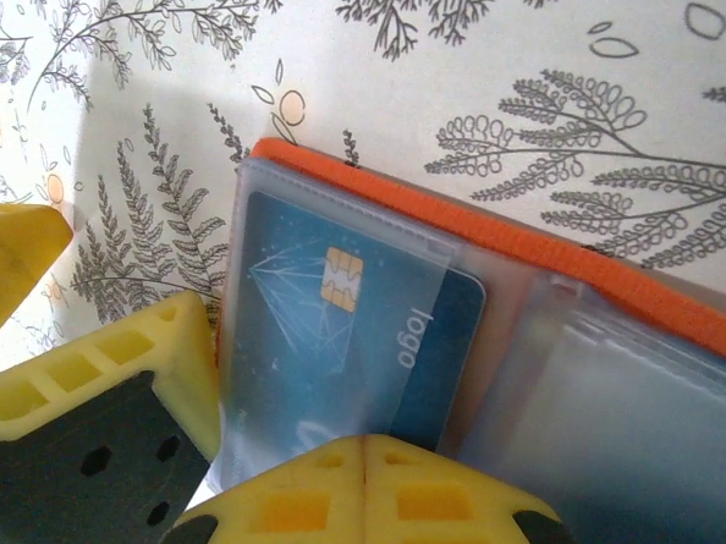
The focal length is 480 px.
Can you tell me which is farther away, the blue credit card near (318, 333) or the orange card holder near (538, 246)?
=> blue credit card
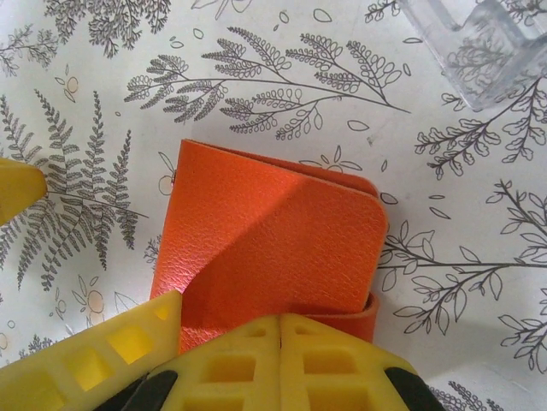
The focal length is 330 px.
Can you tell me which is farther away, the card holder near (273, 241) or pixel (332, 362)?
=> card holder near (273, 241)
